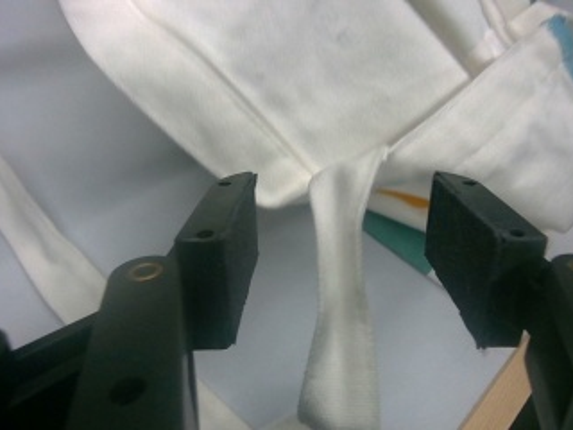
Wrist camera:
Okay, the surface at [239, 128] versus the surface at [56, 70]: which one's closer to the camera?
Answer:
the surface at [239, 128]
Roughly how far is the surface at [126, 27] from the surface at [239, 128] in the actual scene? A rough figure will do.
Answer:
5 centimeters
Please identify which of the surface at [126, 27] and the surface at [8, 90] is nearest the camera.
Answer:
the surface at [126, 27]
